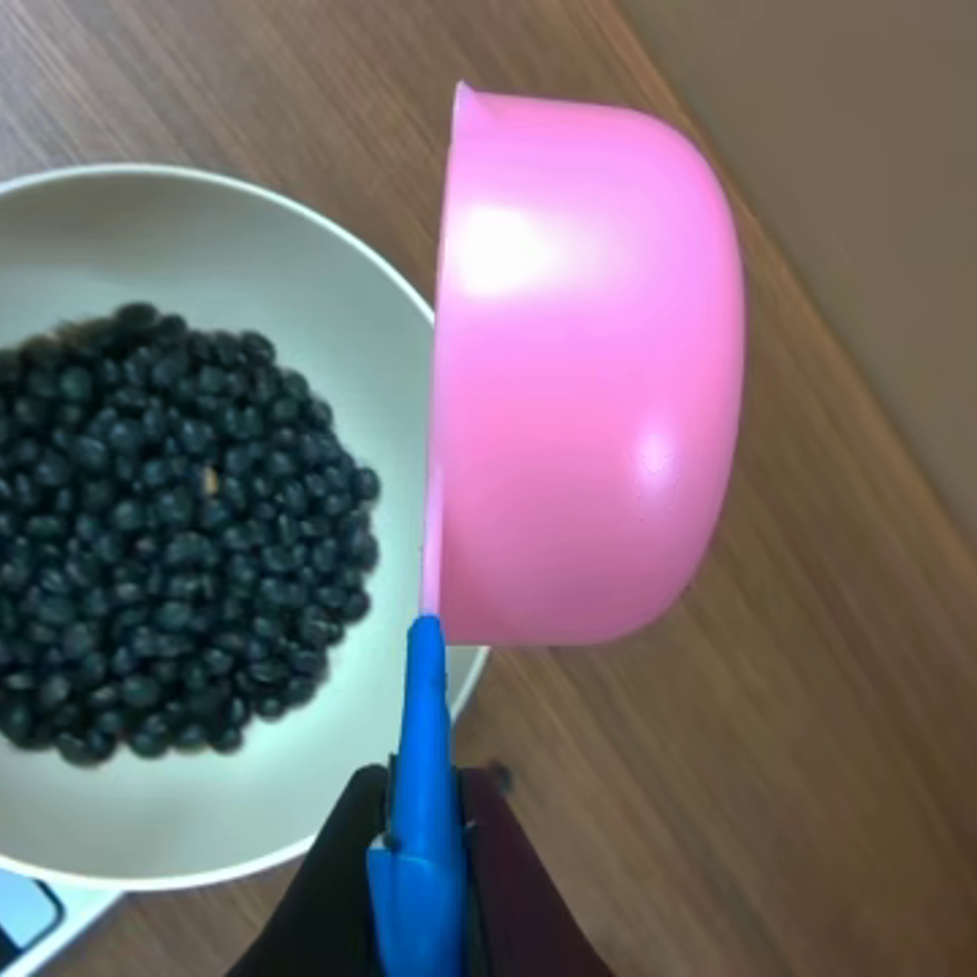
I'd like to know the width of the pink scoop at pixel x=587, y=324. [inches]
Something like 1.5 inches.

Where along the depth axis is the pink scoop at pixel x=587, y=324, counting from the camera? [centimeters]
The depth is 10.3 centimeters.

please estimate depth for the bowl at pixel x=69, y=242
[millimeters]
Estimated at 227 millimeters.

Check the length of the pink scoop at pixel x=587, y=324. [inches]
Roughly 2.9 inches.

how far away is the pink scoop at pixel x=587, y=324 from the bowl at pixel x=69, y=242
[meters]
Close to 0.172 meters.

